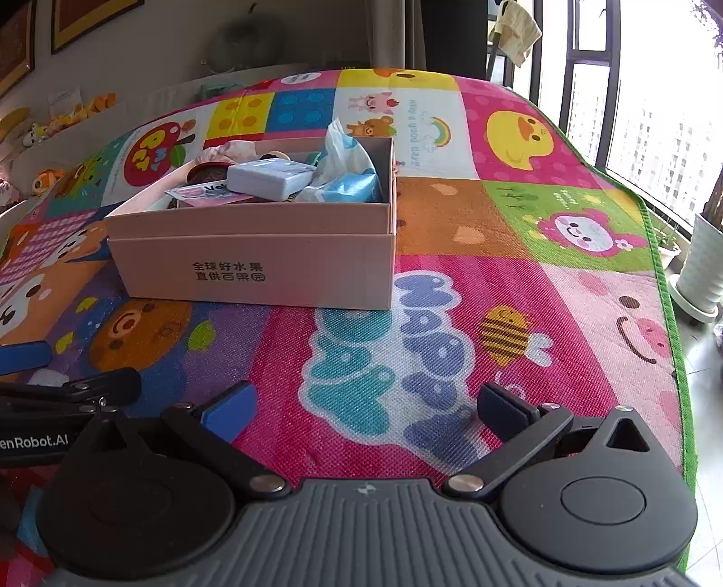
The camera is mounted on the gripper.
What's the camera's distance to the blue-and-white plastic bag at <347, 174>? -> 20 cm
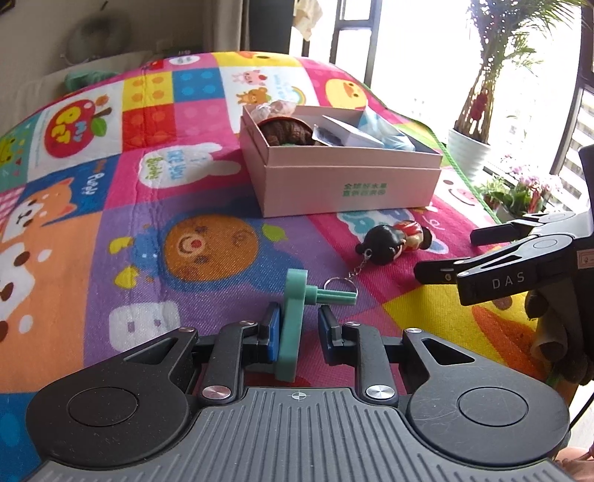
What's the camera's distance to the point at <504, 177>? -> 132 cm
